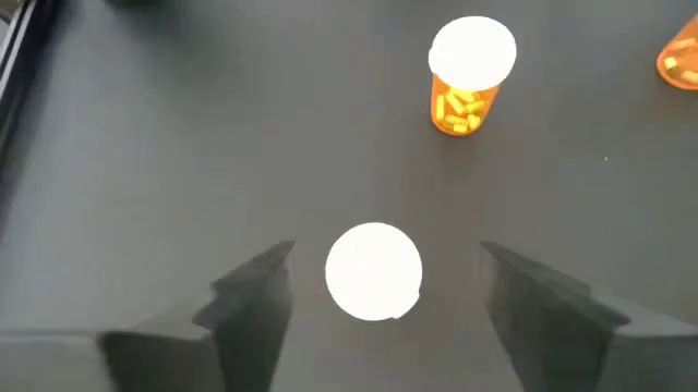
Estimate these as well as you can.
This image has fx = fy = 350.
- Euclidean distance to the orange bottle near (473,47) from fingertips: 147 mm
